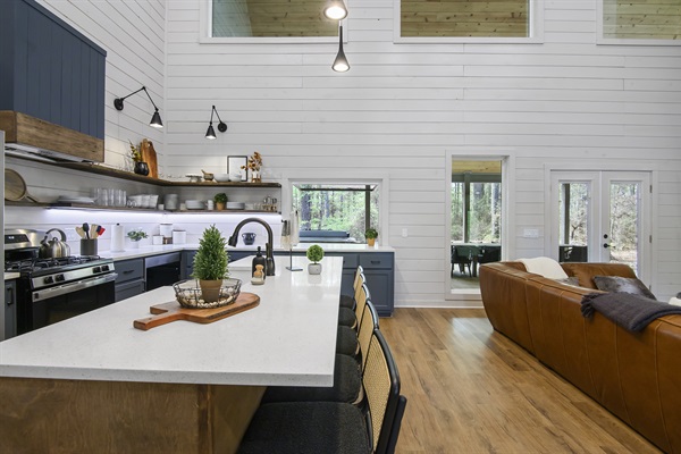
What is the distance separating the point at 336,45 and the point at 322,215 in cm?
264

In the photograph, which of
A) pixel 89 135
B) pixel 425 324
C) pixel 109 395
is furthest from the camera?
pixel 425 324

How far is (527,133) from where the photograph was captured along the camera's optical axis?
484 cm

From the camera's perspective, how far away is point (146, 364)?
807 millimetres

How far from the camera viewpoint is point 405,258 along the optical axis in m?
4.87

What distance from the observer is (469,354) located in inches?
123

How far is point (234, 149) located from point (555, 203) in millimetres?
4777

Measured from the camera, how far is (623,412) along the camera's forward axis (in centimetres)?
200

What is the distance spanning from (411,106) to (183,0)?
12.3ft

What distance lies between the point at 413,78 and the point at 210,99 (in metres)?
3.01

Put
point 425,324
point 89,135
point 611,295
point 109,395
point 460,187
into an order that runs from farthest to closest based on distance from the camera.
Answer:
point 460,187
point 425,324
point 89,135
point 611,295
point 109,395

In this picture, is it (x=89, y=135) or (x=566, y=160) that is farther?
(x=566, y=160)

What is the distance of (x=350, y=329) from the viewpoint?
2.09 meters

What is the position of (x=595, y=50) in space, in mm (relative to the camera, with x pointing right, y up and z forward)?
(3727, 2581, 4871)

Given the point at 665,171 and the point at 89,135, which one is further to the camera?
the point at 665,171

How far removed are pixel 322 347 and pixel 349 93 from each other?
15.0ft

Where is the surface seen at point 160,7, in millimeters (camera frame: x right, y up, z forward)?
(-2608, 3184, 4828)

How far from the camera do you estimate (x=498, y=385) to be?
2529 millimetres

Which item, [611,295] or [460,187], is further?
[460,187]

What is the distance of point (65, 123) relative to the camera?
2713mm

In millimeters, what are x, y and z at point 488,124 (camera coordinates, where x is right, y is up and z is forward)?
(2159, 1498, 4855)

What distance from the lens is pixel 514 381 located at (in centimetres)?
258

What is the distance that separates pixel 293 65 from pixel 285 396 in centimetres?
474
